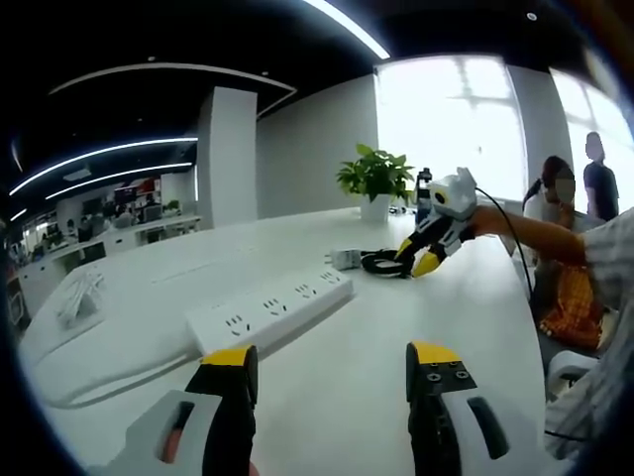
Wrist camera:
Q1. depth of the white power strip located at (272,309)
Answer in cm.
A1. ~19.9 centimeters

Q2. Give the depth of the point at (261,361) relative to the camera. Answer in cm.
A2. ~16.2 centimeters

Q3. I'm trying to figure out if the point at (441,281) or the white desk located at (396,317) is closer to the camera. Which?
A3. the white desk located at (396,317)

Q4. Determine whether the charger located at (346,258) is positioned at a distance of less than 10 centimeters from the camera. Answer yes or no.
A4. no

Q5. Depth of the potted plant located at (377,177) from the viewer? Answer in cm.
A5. ~83.5 centimeters

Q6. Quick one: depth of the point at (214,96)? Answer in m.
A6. ~1.911 meters

